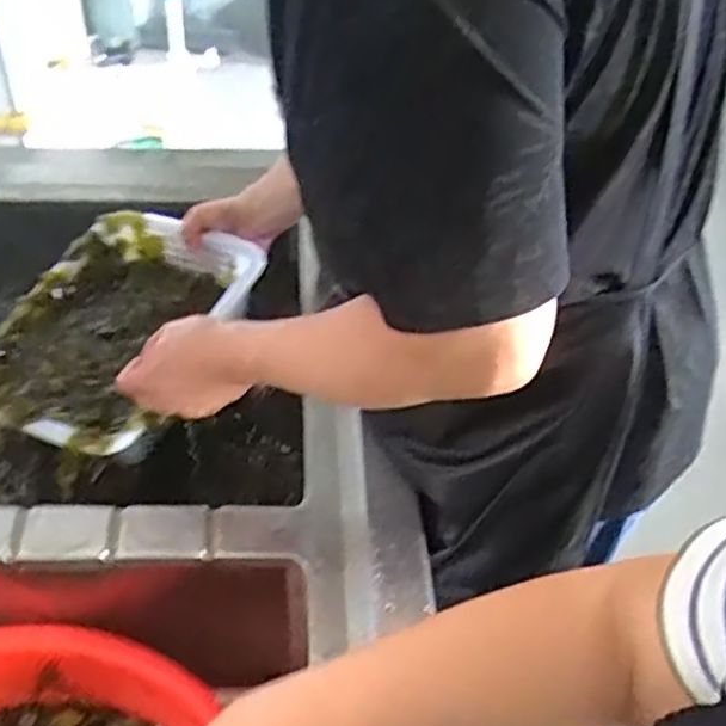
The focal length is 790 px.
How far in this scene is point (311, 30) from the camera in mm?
413

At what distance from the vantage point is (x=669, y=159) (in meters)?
0.527

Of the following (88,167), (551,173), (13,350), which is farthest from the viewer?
(88,167)

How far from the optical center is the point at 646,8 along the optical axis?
44.8 cm

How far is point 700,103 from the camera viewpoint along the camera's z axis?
0.539 m

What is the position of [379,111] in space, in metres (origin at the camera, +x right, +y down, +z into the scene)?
(0.008, -0.130, 0.416)

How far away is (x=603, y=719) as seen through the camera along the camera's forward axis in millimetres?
356

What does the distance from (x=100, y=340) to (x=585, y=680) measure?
1.997ft

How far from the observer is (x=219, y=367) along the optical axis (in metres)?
0.644

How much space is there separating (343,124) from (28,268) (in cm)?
80.5

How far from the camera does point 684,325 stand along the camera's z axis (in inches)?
24.24

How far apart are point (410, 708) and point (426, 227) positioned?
244 millimetres

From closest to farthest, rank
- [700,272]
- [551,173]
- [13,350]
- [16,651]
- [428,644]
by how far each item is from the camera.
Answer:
[428,644], [551,173], [700,272], [16,651], [13,350]

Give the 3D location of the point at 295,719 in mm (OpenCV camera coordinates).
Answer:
(-31, 161, 351)

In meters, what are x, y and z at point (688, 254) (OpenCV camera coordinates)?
(0.241, -0.079, 0.607)

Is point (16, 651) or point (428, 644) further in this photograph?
point (16, 651)

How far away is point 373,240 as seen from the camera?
451mm

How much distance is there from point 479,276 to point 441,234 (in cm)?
3.1

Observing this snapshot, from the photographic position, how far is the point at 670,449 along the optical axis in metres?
0.645

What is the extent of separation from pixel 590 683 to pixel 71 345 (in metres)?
0.634

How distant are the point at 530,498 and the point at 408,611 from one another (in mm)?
139

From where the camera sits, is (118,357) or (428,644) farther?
(118,357)

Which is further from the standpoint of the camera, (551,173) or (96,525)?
(96,525)
